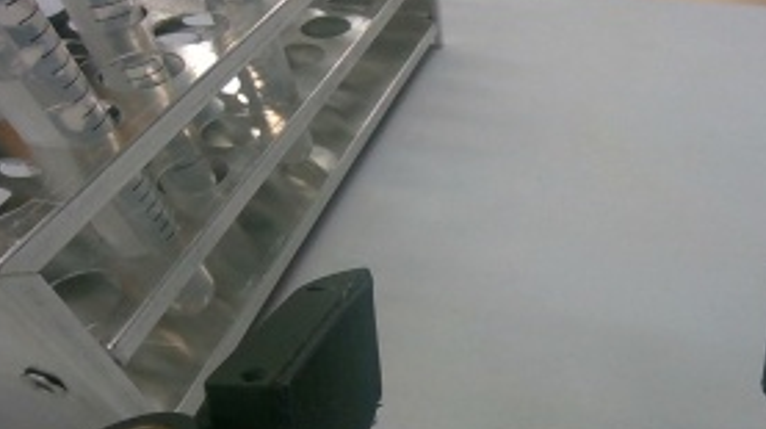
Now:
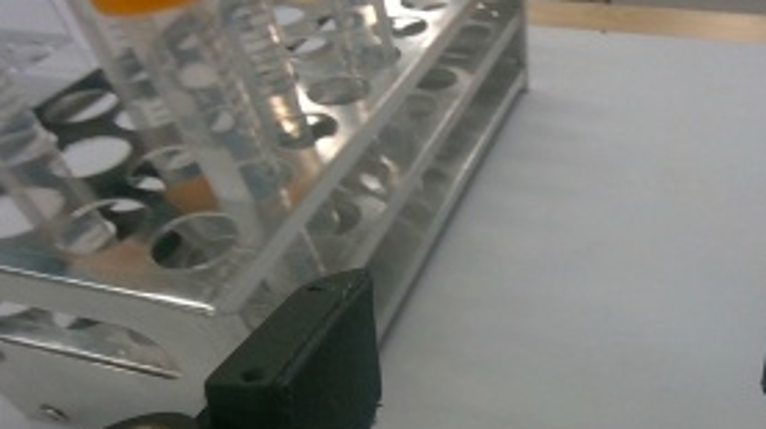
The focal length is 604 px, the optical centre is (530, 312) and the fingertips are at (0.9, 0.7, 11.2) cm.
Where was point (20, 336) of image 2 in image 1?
out of view
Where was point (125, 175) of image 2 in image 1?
out of view
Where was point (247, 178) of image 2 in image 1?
[59, 120]
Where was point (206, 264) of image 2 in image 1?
out of view
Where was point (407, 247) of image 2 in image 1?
[297, 208]
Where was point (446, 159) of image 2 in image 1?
[345, 115]
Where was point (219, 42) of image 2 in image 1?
out of view
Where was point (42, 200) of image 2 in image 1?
out of view
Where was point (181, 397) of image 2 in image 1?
out of view
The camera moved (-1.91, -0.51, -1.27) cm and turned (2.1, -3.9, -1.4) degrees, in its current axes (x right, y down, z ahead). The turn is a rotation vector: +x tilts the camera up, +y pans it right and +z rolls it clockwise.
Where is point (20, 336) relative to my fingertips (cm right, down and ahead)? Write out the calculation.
Same point in image 1: out of view, so can't triangulate
Depth by eye ≈ 15.4 cm
Right of the camera ≈ -13.2 cm
Down from the camera ≈ 0.6 cm
Offset = (right, down, depth) - fingertips = (-13.2, 0.6, 15.4) - (0.9, 0.7, 11.2) = (-14.1, -0.1, 4.2) cm
Between the fingers? no
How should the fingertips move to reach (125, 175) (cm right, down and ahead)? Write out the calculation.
Same point in image 1: out of view, so can't triangulate
Depth by eye ≈ 14.9 cm
Right of the camera = (x - centre x) × depth / focal length = (125 - 530) × 14.9 / 604 = -10.0 cm
Down from the camera = (y - centre y) × depth / focal length = (175 - 312) × 14.9 / 604 = -3.4 cm
Offset = (right, down, depth) - fingertips = (-10.0, -3.4, 14.9) - (0.9, 0.7, 11.2) = (-10.9, -4.1, 3.7) cm
Between the fingers? no
